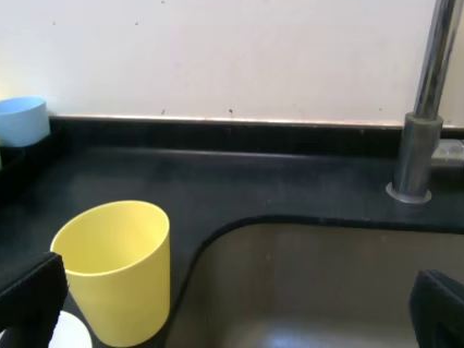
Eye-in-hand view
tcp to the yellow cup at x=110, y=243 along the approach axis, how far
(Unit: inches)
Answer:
5.4 inches
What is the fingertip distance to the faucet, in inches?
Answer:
13.8 inches
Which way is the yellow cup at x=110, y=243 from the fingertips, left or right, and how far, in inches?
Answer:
4.0 inches to the left
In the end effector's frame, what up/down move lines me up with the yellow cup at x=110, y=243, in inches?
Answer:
4.7 inches down
